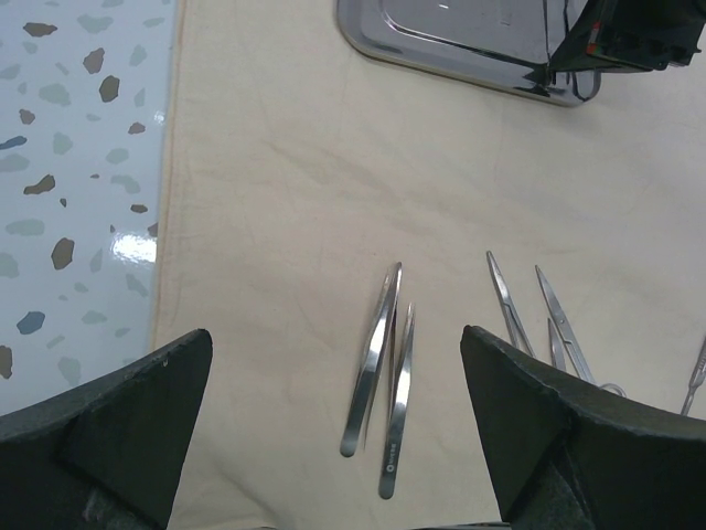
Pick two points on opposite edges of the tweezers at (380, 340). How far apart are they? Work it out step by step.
Actual span ~ 13.5 cm
Edge pixels: (352, 455), (400, 263)
Span in pixels = sqrt((400 - 352)**2 + (455 - 263)**2) = 198 px
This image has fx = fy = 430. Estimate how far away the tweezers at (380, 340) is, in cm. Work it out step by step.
Depth = focal length * actual span / span in pixels = 430 * 13.5 / 198 = 29.3 cm
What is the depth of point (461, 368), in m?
0.312
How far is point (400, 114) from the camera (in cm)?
33.9
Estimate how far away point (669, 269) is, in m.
0.373
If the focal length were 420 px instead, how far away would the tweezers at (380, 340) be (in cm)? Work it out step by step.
Depth = focal length * actual span / span in pixels = 420 * 13.5 / 198 = 28.6 cm
